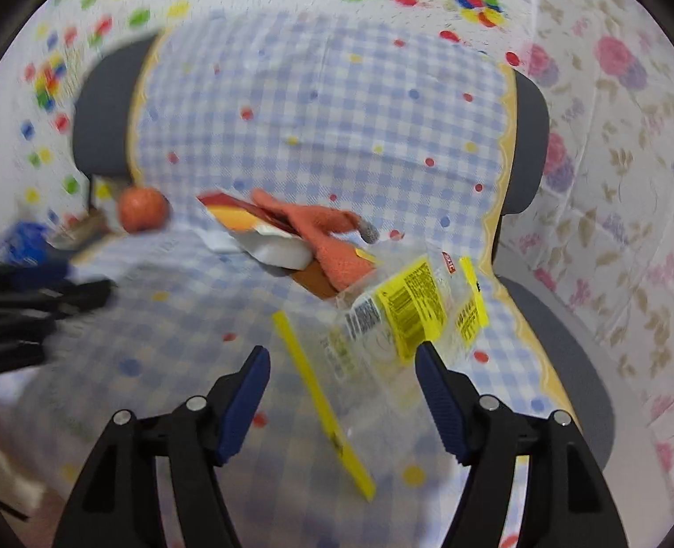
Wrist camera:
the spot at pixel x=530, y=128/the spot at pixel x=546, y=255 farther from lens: the spot at pixel x=546, y=255
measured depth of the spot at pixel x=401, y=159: 0.329 metres
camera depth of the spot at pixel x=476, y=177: 0.332 metres
